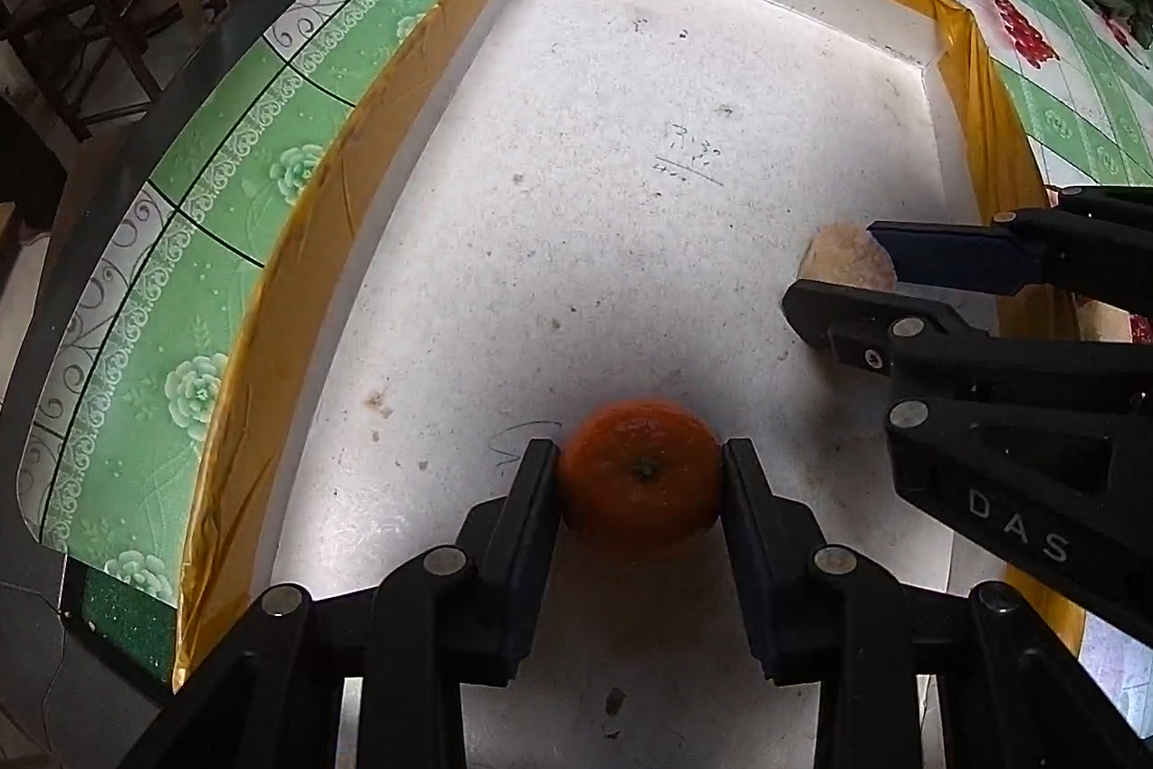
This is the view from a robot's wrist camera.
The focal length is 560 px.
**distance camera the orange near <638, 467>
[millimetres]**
Roughly 102 millimetres from the viewpoint.

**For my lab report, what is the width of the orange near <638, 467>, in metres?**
It's about 0.032 metres across.

